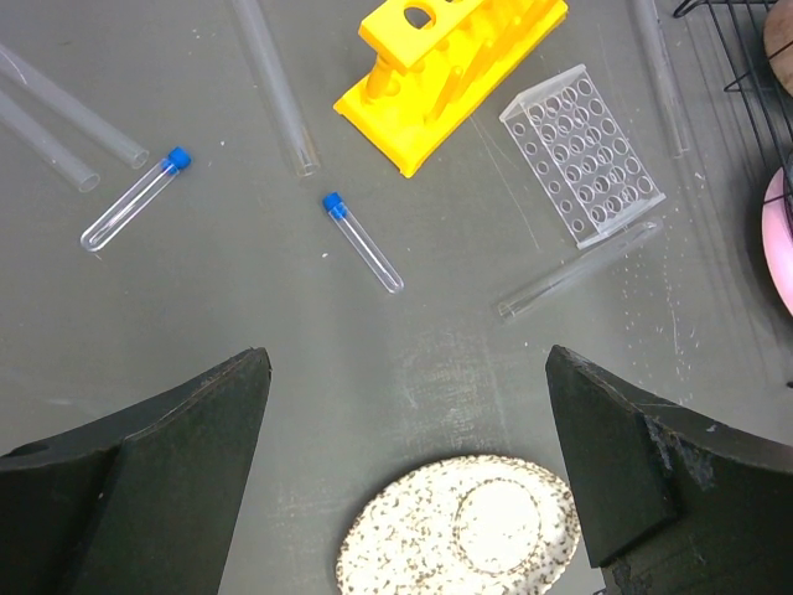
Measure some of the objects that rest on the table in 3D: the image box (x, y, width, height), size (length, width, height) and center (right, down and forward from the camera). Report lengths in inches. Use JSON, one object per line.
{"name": "clear plastic tube rack", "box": [499, 64, 166, 185], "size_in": [5.2, 3.0, 1.3], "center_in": [6.1, -4.6, 15.9]}

